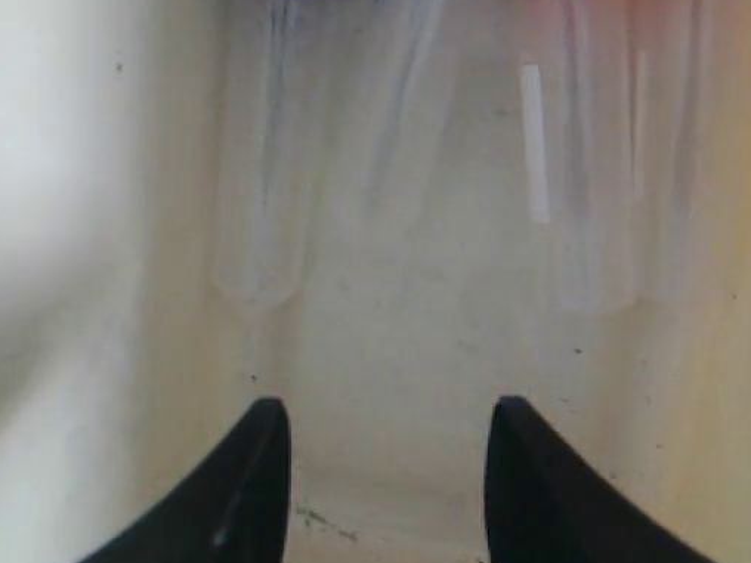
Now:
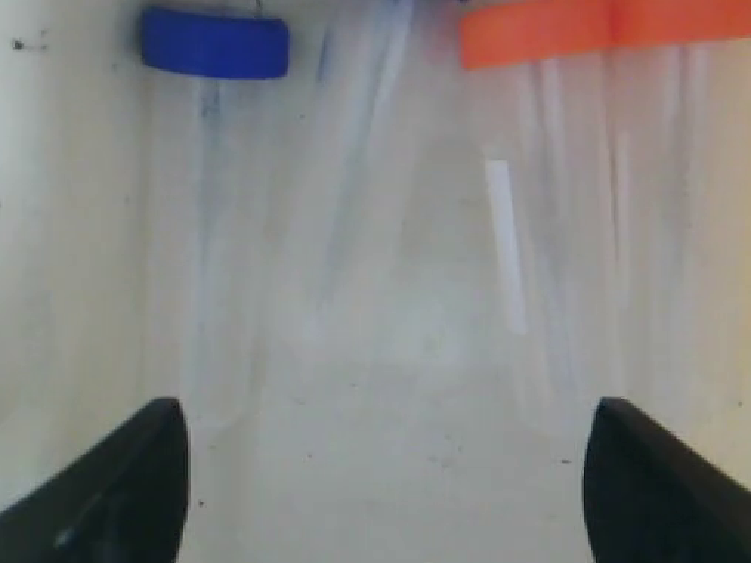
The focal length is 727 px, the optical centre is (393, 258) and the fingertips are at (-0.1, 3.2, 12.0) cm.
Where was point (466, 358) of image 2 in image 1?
[494, 253]
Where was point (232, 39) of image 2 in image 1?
out of view
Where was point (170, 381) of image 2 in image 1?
[234, 263]
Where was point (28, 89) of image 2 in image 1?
out of view
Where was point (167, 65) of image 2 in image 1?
out of view
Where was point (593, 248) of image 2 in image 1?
[611, 157]
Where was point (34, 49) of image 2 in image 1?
out of view
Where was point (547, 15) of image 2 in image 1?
out of view
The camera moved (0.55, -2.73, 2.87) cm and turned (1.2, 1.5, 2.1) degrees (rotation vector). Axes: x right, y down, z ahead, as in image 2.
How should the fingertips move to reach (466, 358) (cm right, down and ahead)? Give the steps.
Same point in image 1: (494, 253)
Lens distortion: small
Corrected for the turn = (494, 253) rotated by (-1.2, -1.5, -2.1) degrees = (475, 265)
Shift in y = 265 - 358 = -93 px
Pixels from centre = 265 - 258 = 7 px
Depth = (focal length × move down - pixels from centre × move ahead) / shift = (727 × (-2.73) - 7 × 2.87) / (-93) = (-1984.71 - 20.09) / (-93) = -2004.8 / (-93) = 21.6 cm
Right of the camera = (x - centre x) × depth / focal length = (466 - 393) × 21.6 / 727 = 2.2 cm
Down from the camera = (y - centre y) × depth / focal length = (358 - 258) × 21.6 / 727 = 3.0 cm
From the fingertips = (right, down, depth) - fingertips = (2.2, 3.0, 21.6) - (-0.1, 3.2, 12.0) = (2.3, -0.2, 9.6) cm
If I closed now, would that point be between the fingertips? no
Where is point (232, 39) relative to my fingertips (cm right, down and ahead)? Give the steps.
Same point in image 1: out of view, so can't triangulate
Depth by eye ≈ 16.7 cm
Right of the camera = (x - centre x) × depth / focal length = (232 - 393) × 16.7 / 727 = -3.7 cm
Down from the camera = (y - centre y) × depth / focal length = (39 - 258) × 16.7 / 727 = -5.0 cm
From the fingertips = (right, down, depth) - fingertips = (-3.7, -5.0, 16.7) - (-0.1, 3.2, 12.0) = (-3.6, -8.2, 4.7) cm
If I closed now, would that point be between the fingertips? no
